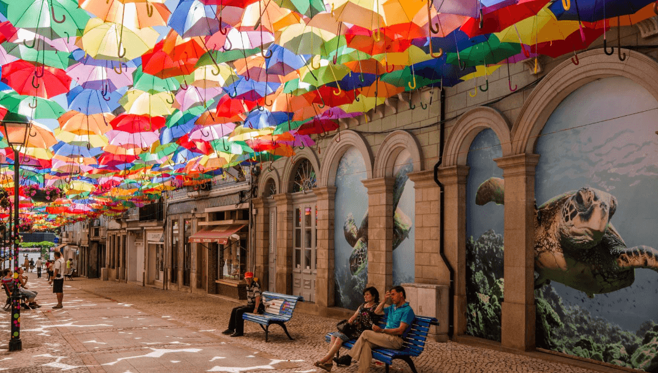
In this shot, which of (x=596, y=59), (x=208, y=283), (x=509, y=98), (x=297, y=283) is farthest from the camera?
(x=208, y=283)

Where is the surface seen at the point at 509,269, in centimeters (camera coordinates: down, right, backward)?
(136, 296, -976)

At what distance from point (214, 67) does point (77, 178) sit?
15.7 metres

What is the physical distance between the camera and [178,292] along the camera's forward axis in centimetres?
2565

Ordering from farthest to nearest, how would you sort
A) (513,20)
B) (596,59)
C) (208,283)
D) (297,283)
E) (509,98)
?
1. (208,283)
2. (297,283)
3. (509,98)
4. (596,59)
5. (513,20)

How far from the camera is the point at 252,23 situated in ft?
22.9

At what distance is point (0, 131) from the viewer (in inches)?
510

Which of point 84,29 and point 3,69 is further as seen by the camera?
point 3,69

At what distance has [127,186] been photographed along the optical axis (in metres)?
23.7

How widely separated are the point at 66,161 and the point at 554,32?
1278cm

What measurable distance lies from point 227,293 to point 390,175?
10.8 meters

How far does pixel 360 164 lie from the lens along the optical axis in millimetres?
14762

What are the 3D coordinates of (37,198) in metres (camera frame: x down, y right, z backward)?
(0.44, -10.76, -21.75)

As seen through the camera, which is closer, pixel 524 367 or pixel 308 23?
pixel 308 23

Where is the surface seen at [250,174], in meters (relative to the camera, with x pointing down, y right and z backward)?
(-0.41, -2.68, -20.15)

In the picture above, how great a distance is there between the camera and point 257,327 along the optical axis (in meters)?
12.9

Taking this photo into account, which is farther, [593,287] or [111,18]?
[593,287]

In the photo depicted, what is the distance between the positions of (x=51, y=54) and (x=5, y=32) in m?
1.48

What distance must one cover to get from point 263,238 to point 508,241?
10.8m

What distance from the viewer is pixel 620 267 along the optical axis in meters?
8.18

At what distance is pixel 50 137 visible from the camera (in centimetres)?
1318

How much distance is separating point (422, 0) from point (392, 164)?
24.6 feet

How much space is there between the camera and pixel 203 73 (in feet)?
30.4
